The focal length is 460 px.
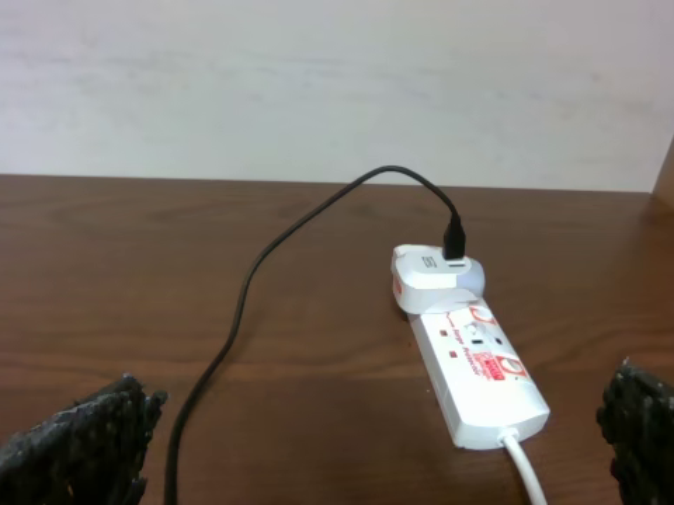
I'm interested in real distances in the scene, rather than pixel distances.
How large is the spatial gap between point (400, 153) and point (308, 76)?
0.157 m

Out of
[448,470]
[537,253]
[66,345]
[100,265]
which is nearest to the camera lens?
[448,470]

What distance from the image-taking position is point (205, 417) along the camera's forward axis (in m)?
0.293

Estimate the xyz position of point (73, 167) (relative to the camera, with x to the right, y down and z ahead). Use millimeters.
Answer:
(-327, -106, 583)

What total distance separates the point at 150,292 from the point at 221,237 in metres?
0.104

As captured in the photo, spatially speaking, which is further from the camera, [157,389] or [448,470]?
[157,389]

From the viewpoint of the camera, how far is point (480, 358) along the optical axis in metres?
0.312

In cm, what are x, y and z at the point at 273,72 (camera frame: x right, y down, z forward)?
(-7.5, -21.5, 54.6)

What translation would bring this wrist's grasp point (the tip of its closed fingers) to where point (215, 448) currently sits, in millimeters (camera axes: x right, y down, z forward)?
(-77, 82, 180)

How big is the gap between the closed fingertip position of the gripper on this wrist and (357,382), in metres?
0.235

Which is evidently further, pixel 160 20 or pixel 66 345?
pixel 160 20

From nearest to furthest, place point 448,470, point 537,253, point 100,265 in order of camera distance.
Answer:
point 448,470
point 100,265
point 537,253

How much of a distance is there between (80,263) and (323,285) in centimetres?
22.6

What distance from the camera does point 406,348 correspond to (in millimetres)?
352

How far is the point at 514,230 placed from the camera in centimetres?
53.3

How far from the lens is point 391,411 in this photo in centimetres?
30.0

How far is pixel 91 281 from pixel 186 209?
15.1 centimetres

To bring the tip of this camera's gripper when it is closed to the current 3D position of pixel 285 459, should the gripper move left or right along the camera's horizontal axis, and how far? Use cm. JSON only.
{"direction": "left", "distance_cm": 3.5}

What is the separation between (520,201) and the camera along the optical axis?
610 millimetres

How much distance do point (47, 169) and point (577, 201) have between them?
700mm

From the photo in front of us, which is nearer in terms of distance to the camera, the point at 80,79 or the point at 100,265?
the point at 100,265

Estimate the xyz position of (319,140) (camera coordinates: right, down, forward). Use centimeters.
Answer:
(-2.2, -14.5, 59.4)

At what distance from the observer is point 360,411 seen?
0.982 ft

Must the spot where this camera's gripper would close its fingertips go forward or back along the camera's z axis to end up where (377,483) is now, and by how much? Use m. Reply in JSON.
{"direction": "forward", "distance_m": 0.163}

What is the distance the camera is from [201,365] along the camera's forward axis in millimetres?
331

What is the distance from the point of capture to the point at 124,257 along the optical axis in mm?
444

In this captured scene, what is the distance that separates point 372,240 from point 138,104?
323 millimetres
